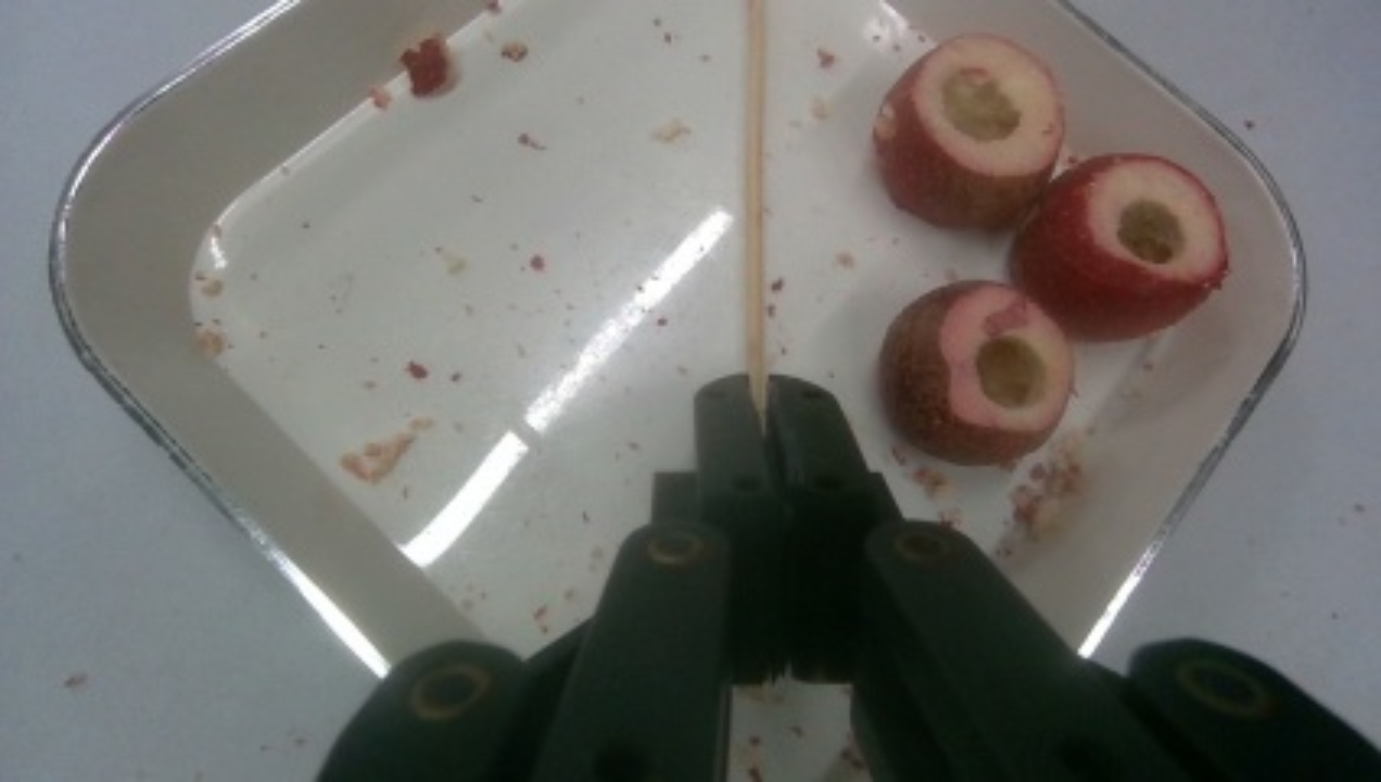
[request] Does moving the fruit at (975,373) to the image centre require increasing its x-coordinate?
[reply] no
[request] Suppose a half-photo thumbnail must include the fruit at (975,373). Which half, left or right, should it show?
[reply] right
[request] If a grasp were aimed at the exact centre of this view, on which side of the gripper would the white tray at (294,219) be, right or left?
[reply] left
